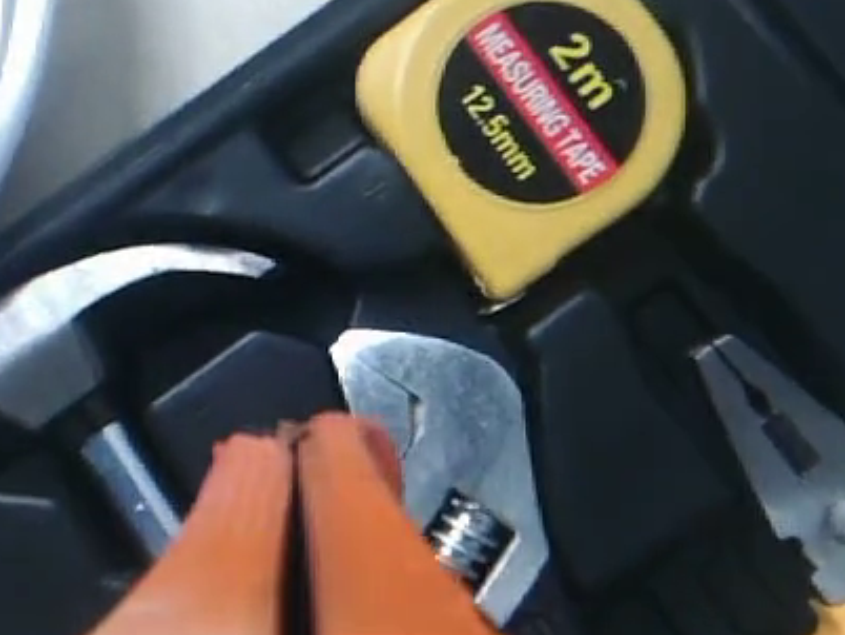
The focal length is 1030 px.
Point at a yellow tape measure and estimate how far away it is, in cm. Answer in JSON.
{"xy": [526, 97], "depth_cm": 20.3}
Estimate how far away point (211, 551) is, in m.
0.09
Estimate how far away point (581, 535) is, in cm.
19.6
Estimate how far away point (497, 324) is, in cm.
21.1
